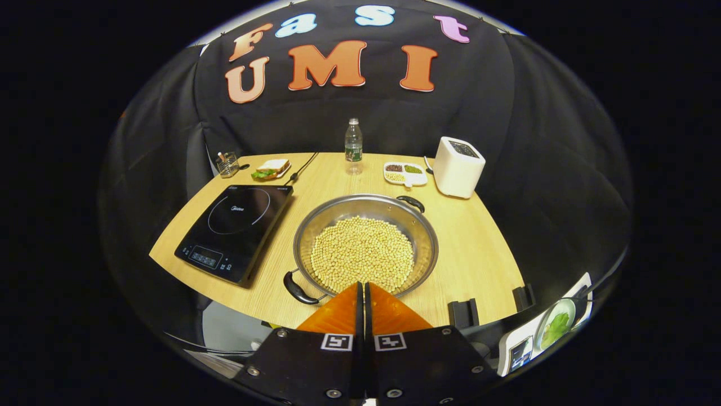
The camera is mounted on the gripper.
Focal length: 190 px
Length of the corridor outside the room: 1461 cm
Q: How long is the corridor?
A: 1461 cm
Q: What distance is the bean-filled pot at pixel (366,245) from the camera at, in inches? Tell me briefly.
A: About 14.5 inches.
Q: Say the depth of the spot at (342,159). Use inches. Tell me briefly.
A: Roughly 29.7 inches from the viewpoint.
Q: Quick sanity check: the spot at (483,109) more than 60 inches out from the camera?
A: nope
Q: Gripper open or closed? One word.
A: Closed
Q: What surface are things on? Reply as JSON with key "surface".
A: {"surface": "light wooden table"}
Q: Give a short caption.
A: Gripper facing a pan of yellow beans
